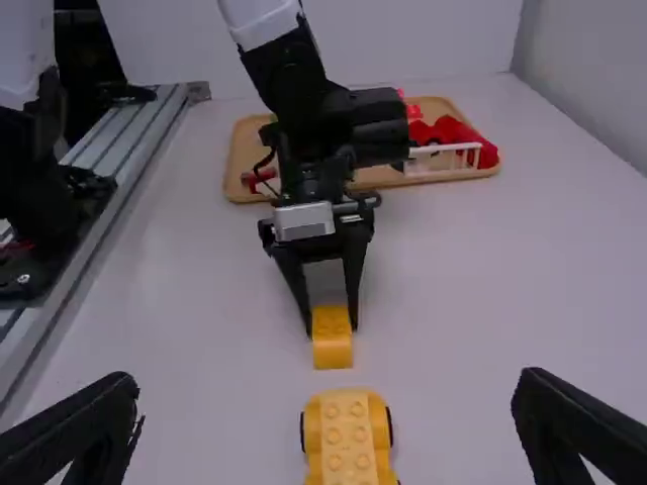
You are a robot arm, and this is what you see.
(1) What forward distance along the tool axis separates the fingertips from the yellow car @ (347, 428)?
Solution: 10.5 cm
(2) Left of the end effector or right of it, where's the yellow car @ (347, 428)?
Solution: right
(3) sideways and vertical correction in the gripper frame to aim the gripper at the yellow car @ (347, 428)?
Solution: 1.3 cm right, 14.0 cm down
